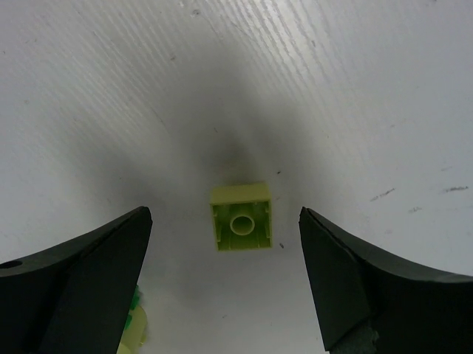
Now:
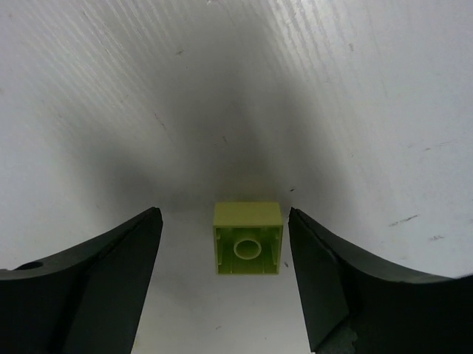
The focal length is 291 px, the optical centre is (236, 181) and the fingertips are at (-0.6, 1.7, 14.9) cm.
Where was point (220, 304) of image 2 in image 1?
[223, 289]
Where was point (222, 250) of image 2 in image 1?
[220, 227]
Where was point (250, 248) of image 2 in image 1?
[244, 224]
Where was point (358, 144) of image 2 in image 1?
[332, 126]
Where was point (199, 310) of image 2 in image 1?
[204, 296]
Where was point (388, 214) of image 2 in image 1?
[368, 189]
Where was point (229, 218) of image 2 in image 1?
[224, 196]
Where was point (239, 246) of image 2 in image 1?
[234, 222]
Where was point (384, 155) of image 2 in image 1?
[357, 135]
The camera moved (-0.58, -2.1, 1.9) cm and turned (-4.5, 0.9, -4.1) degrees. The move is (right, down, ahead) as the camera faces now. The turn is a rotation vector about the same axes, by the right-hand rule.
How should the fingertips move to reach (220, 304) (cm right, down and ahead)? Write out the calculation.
In image 1: (223, 289)
Lens distortion: small
With the camera's turn undone = (223, 289) rotated by (4.5, -0.9, 4.1) degrees = (212, 262)
Parallax in y = 262 - 304 = -42 px
Pixels from centre = 262 - 181 = 81 px
Depth = (focal length · move down - pixels from centre · move ahead) / parallax = (291 · (-2.1) - 81 · 1.9) / (-42) = (-611.1 - 153.9) / (-42) = -765 / (-42) = 18.2 cm
Right of the camera = (x - centre x) · depth / focal length = (220 - 236) · 18.2 / 291 = -1.0 cm
Down from the camera = (y - centre y) · depth / focal length = (304 - 181) · 18.2 / 291 = 7.7 cm
From the fingertips = (right, down, depth) - fingertips = (-1.0, 7.7, 18.2) - (-0.6, 1.7, 14.9) = (-0.4, 6.0, 3.3) cm
Between the fingers? no
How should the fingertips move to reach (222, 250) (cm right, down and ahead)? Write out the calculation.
In image 1: (220, 227)
Lens distortion: small
With the camera's turn undone = (220, 227) rotated by (4.5, -0.9, 4.1) degrees = (213, 202)
Parallax in y = 202 - 250 = -48 px
Pixels from centre = 202 - 181 = 21 px
Depth = (focal length · move down - pixels from centre · move ahead) / parallax = (291 · (-2.1) - 21 · 1.9) / (-48) = (-611.1 - 39.9) / (-48) = -651 / (-48) = 13.6 cm
Right of the camera = (x - centre x) · depth / focal length = (222 - 236) · 13.6 / 291 = -0.7 cm
Down from the camera = (y - centre y) · depth / focal length = (250 - 181) · 13.6 / 291 = 3.2 cm
From the fingertips = (right, down, depth) - fingertips = (-0.7, 3.2, 13.6) - (-0.6, 1.7, 14.9) = (-0.1, 1.5, -1.3) cm
Between the fingers? yes
